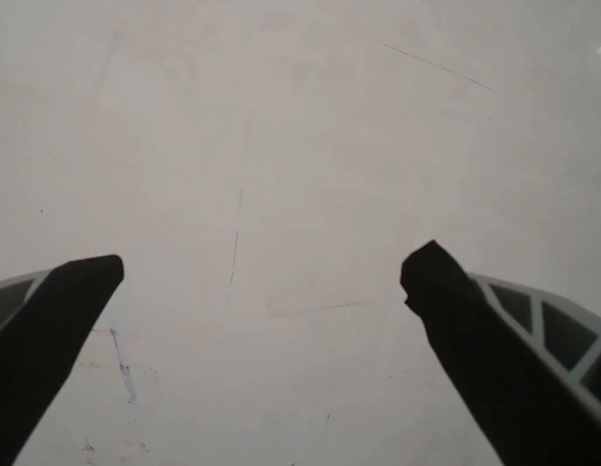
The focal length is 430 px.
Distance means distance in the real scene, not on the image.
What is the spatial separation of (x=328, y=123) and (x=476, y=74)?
0.148 metres

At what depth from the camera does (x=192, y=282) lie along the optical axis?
237 millimetres

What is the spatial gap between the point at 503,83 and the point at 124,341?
342mm

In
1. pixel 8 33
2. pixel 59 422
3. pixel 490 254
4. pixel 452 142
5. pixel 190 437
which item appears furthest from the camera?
pixel 490 254

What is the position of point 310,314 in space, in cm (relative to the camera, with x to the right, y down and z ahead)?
(0.7, 5.1, 27.4)

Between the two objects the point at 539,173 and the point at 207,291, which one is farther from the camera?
the point at 539,173

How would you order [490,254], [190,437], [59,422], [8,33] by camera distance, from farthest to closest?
[490,254] > [190,437] > [59,422] > [8,33]

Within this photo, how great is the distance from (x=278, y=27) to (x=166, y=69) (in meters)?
0.077

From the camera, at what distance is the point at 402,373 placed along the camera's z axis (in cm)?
31.4

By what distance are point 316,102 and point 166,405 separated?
0.198m

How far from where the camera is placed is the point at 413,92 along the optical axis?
0.300 m

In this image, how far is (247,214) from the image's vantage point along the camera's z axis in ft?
0.817

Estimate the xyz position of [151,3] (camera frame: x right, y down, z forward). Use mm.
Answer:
(-81, -124, 210)

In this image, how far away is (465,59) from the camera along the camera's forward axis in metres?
0.323

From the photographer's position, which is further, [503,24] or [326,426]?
[503,24]

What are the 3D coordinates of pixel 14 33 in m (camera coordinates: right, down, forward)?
(-0.143, -0.096, 0.180)

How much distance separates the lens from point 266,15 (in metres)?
0.242

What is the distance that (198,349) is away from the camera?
242 millimetres

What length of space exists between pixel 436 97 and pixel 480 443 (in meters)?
0.282

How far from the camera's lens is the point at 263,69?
0.245m

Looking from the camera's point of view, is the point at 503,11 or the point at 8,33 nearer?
the point at 8,33

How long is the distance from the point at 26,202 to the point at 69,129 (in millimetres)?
42

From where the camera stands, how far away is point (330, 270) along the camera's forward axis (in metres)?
0.279
